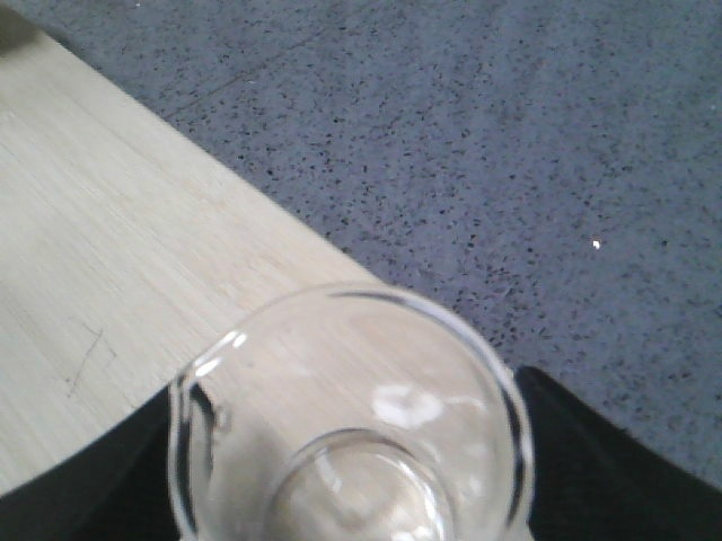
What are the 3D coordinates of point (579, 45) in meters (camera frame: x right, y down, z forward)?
(0.109, -0.109, 0.284)

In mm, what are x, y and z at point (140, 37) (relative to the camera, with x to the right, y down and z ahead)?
(-115, -114, 286)

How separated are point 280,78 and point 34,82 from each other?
10.3 centimetres

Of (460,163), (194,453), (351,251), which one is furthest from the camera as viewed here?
(460,163)

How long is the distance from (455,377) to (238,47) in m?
0.213

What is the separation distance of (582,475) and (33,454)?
125 mm

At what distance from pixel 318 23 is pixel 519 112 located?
12.2 centimetres

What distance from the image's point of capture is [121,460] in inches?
3.10

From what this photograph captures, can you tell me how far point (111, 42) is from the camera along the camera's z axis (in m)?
0.283

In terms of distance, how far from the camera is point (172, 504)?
0.091 meters

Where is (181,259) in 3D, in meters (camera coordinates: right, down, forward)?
(-0.057, 0.000, 0.171)

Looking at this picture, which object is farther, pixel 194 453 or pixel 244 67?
pixel 244 67

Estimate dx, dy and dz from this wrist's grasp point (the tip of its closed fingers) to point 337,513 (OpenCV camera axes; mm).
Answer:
(-7, 26, 9)

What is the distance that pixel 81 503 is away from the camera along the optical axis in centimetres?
6.8

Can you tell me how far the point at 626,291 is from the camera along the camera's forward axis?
0.613ft

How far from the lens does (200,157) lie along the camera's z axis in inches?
7.88

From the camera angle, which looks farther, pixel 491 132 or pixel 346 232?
pixel 491 132

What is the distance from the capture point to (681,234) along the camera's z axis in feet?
0.666

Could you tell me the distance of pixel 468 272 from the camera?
191mm

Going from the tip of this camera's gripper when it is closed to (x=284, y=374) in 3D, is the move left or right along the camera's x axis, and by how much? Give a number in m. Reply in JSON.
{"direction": "left", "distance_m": 0.022}

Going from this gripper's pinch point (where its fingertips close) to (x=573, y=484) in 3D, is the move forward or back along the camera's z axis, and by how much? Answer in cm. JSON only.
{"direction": "back", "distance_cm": 3.2}

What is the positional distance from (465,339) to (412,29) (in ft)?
0.646

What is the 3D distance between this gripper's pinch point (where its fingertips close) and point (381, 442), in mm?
24

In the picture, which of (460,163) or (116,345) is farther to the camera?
(460,163)

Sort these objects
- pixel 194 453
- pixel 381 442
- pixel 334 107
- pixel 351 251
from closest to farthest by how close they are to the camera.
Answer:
pixel 194 453, pixel 381 442, pixel 351 251, pixel 334 107

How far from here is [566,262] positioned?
19.5 centimetres
